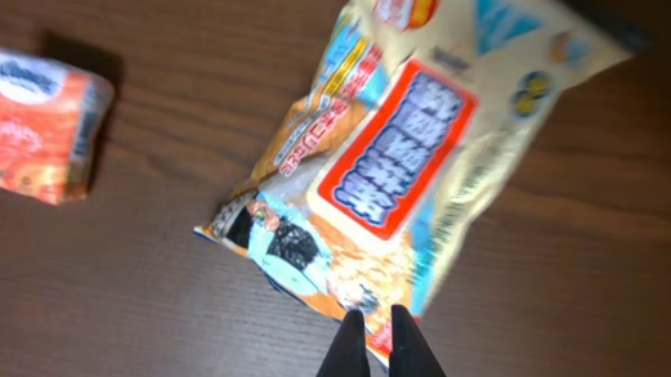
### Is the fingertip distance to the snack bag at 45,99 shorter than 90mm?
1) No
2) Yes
1

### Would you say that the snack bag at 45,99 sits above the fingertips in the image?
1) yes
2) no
1

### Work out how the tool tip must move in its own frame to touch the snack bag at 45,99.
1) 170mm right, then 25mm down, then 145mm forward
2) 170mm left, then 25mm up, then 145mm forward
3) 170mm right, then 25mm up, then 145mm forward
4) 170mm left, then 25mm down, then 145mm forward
2

